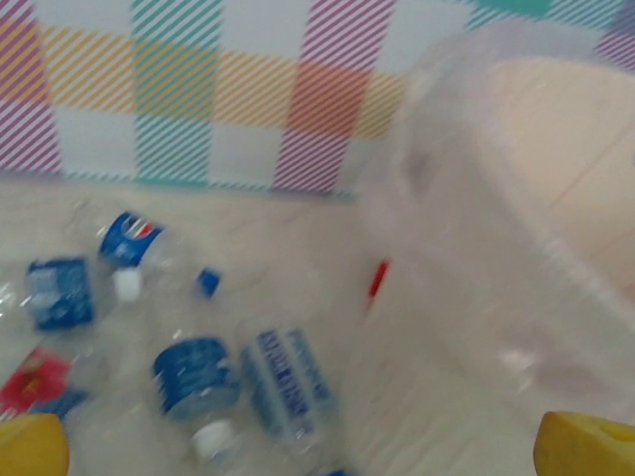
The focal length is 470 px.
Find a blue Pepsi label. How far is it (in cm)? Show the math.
Position in the image: (131, 234)
Edge pixels: (112, 263), (143, 218)
Span in the image = sqrt((143 - 112)^2 + (263 - 218)^2) = 55 px
True span: about 5.2 cm
Depth = focal length * true span / span in the image = 470 * 5.2 / 55 = 44.4 cm
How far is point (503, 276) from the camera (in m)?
0.17
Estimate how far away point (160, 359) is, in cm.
36.9
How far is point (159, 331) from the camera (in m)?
0.39
